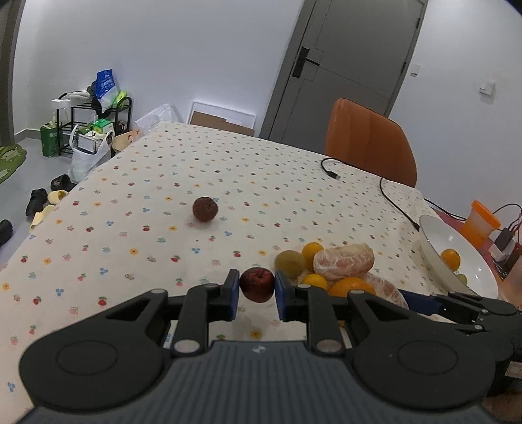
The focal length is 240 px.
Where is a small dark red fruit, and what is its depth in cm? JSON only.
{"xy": [256, 281], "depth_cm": 13.5}
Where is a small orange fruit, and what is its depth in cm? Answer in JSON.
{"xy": [343, 286], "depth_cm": 18.0}
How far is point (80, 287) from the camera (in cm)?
14.0
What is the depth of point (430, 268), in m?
0.30
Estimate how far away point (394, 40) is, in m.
1.22
